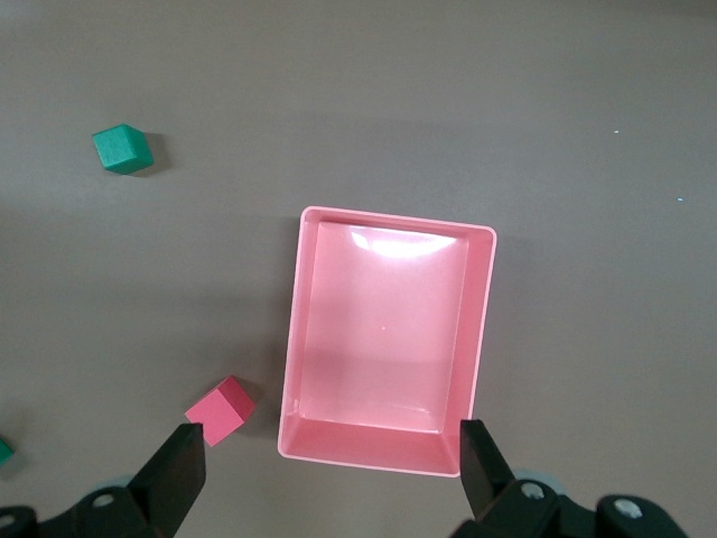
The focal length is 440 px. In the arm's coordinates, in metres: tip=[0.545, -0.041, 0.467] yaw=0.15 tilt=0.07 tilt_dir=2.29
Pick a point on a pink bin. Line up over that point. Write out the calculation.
Pink bin: at (477, 325)
Going straight down, the gripper lands at: (363, 294)
Error right in the image ~ 0.146 m
Error up in the image ~ -0.032 m
Image right, in the arm's axes = (cos(yaw), sin(yaw)) = (cos(0.15), sin(0.15)) = (0.989, 0.149)
Image up, in the arm's axes = (-sin(yaw), cos(yaw)) = (-0.149, 0.989)
Move = error right * image right + error up * image up = 0.146 * (0.989, 0.149) + (-0.032) * (-0.149, 0.989) = (0.149, -0.010) m
Target = tip + move = (0.545, -0.041) + (0.149, -0.010) = (0.694, -0.051) m
Distance to move = sqrt(0.149**2 + (-0.010)**2) = 0.149 m
Lined up before moving (within 0.02 m)? 0.149 >= 0.02, so no
